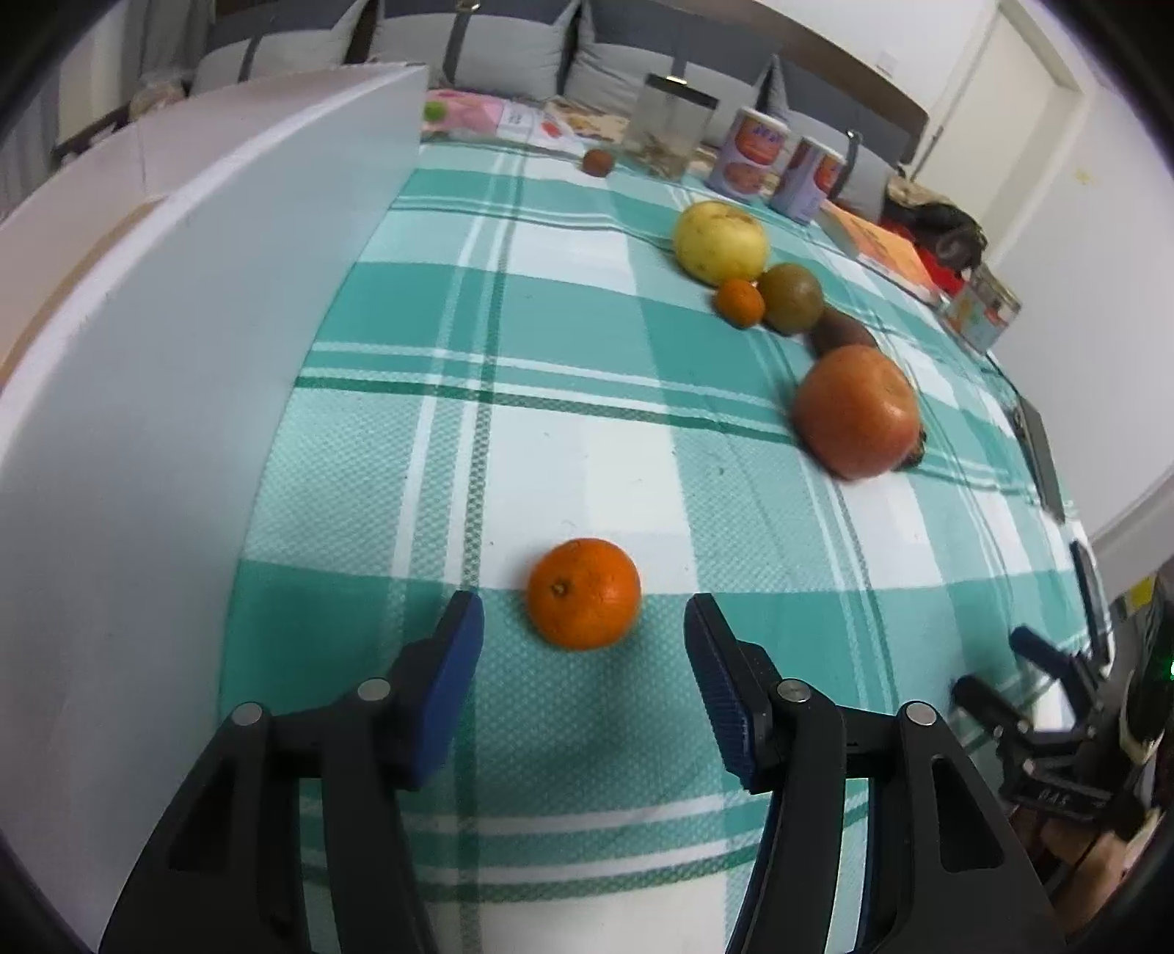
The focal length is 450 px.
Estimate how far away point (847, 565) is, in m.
0.178
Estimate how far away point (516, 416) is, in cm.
17.7
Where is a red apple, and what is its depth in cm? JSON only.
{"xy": [857, 411], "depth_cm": 18.0}
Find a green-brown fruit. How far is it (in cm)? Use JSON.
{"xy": [791, 297], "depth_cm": 24.8}
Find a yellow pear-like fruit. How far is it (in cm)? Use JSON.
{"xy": [721, 242], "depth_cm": 24.6}
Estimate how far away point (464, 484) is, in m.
0.155
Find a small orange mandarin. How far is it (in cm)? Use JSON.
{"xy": [584, 593], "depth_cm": 12.1}
